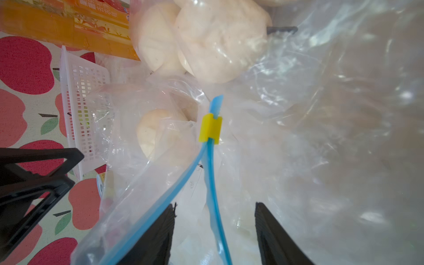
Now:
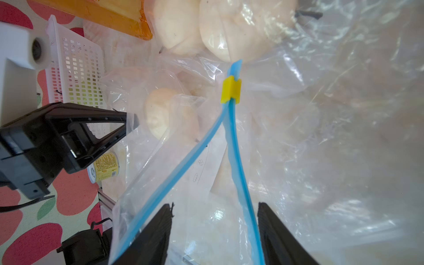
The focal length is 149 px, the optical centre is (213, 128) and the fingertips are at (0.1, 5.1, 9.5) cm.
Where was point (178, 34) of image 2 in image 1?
[160, 58]
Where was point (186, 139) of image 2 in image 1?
[177, 160]
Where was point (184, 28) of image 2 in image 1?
[164, 52]
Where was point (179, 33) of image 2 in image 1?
[160, 57]
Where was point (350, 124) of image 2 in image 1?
[342, 147]
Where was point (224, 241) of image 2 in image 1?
out of view
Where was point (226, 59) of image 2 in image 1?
[209, 80]
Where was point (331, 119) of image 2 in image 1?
[321, 141]
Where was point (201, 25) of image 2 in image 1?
[177, 49]
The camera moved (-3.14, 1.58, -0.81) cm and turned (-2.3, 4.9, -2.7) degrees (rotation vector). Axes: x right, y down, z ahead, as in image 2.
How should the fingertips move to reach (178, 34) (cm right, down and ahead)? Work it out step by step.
Match in image 1: (160, 58)
Lens distortion: small
Without the rotation = (160, 58) rotated by (2.3, -4.9, 2.7) degrees = (148, 45)
Parallax in x = 148 − 178 = -30 px
Pixels from centre = 148 − 213 = -65 px
Depth = (focal length × move right − pixels from centre × move ahead) ÷ parallax = (149 × (-3.14) − (-65) × (-0.81)) ÷ (-30) = (-467.86 − 52.65) ÷ (-30) = -520.51 ÷ (-30) = 17.4 cm
Right of the camera ≈ -4.0 cm
Down from the camera ≈ -10.2 cm
Offset = (right, down, depth) − fingertips = (-4.0, -10.2, 17.4) − (0.1, 5.1, 9.5) = (-4.1, -15.3, 7.9) cm
Between the fingers? no
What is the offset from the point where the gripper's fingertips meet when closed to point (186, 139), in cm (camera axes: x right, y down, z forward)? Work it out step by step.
Match in image 1: (177, 160)
Lens distortion: small
Without the rotation = (177, 160) rotated by (2.3, -4.9, 2.7) degrees = (162, 152)
Parallax in x = 162 − 186 = -24 px
Pixels from centre = 162 − 213 = -51 px
Depth = (focal length × move right − pixels from centre × move ahead) ÷ parallax = (149 × (-3.14) − (-51) × (-0.81)) ÷ (-24) = (-467.86 − 41.31) ÷ (-24) = -509.17 ÷ (-24) = 21.2 cm
Right of the camera = (x − centre x) × depth ÷ focal length = (186 − 213) × 21.2 ÷ 149 = -3.8 cm
Down from the camera = (y − centre y) × depth ÷ focal length = (139 − 128) × 21.2 ÷ 149 = 1.6 cm
Offset = (right, down, depth) − fingertips = (-3.8, 1.6, 21.2) − (0.1, 5.1, 9.5) = (-3.9, -3.5, 11.7) cm
Between the fingers? no
